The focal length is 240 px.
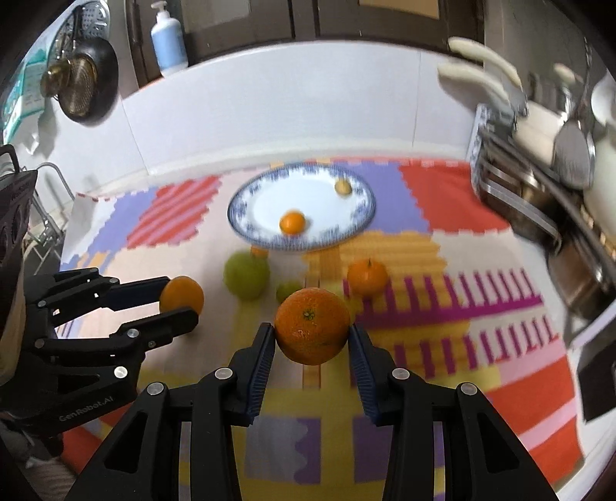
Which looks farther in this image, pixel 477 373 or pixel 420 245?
pixel 420 245

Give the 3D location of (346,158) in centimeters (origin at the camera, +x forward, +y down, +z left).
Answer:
(41.4, -20.2, -6.7)

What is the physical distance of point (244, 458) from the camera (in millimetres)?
142

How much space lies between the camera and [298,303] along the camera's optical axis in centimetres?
11.9

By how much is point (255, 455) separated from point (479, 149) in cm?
56.8

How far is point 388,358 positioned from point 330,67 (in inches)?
16.57

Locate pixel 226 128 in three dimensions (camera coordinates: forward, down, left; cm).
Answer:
(38.0, -26.2, 16.2)

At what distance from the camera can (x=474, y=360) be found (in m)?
0.181

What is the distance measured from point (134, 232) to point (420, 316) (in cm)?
48.5

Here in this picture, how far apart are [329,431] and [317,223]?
0.248m

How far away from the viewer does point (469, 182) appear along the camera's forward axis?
374mm

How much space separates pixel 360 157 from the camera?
410mm

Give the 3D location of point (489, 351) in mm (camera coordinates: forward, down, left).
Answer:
(183, 89, -184)

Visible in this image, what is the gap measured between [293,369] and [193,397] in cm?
14.7

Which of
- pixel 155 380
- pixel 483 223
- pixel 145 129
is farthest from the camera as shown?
pixel 145 129

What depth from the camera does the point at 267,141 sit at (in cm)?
40.7

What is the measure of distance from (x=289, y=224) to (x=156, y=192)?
379 millimetres

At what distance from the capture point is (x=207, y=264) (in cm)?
28.9

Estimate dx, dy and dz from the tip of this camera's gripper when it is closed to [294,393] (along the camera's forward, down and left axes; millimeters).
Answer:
(54, 74, 16)

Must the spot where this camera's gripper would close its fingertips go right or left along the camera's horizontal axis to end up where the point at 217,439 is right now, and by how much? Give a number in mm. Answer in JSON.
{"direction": "left", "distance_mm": 26}

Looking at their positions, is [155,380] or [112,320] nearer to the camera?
[155,380]

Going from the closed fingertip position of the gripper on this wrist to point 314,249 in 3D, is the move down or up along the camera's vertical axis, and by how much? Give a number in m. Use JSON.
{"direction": "up", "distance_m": 0.055}

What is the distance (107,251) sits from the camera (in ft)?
1.103

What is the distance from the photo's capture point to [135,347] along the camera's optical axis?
0.088m

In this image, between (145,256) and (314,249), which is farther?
(145,256)

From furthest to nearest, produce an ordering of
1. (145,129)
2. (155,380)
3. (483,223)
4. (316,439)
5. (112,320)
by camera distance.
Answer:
(145,129)
(483,223)
(112,320)
(155,380)
(316,439)

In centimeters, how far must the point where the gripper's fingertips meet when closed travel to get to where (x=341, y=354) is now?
9.2
